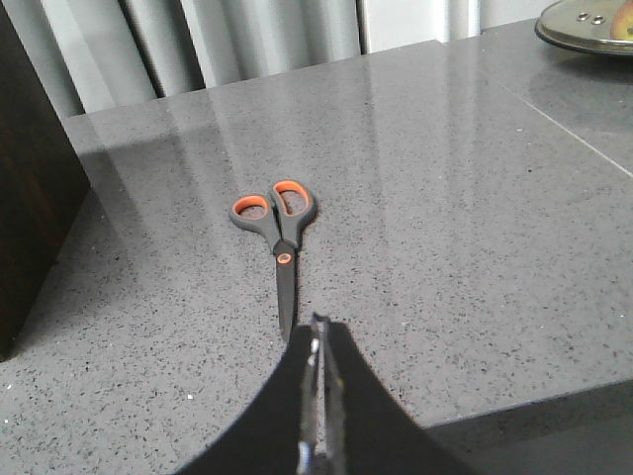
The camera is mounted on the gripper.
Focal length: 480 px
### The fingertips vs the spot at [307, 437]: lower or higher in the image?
higher

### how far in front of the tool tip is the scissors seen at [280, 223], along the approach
12.0 inches

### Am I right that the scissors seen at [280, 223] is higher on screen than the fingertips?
yes

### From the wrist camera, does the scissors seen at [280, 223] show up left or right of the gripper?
left

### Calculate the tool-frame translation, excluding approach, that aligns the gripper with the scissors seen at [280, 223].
left 1.2 inches / down 3.0 inches

